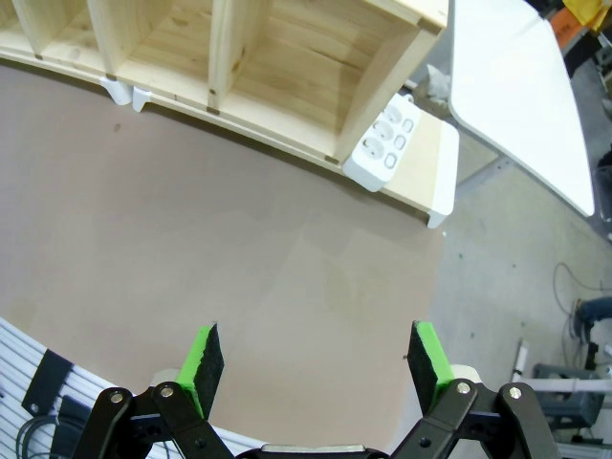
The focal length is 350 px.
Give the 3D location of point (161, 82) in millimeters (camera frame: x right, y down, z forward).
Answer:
(-220, -233, 457)

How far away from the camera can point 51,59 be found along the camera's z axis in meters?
0.424

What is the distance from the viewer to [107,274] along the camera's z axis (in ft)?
1.411

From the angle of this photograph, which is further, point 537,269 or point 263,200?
point 537,269

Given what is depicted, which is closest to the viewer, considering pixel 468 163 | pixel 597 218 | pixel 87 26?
pixel 87 26

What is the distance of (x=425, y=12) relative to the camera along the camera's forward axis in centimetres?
24.1

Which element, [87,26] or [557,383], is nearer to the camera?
[87,26]

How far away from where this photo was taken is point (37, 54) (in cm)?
41.6

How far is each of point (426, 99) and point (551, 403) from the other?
170.3 cm

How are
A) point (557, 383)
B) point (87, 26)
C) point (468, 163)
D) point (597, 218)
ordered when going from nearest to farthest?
point (87, 26)
point (557, 383)
point (468, 163)
point (597, 218)

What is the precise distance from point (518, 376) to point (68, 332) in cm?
198.4

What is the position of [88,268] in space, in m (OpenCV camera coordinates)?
(-0.311, 0.045, 0.424)

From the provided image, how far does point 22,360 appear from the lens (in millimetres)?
457

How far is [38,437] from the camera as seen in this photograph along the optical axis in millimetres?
419

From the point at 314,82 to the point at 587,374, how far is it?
75.51 inches

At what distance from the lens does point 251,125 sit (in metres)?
0.483

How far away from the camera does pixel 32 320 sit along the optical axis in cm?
37.7

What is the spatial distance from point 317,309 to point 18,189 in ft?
1.716

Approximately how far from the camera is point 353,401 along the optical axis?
47.2 centimetres

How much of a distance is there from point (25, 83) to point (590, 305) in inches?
115.65

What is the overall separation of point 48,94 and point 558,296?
2.621 m

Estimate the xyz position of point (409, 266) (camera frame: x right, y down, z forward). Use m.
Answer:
(0.171, 0.050, 0.557)

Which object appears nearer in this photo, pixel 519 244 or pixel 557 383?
pixel 557 383
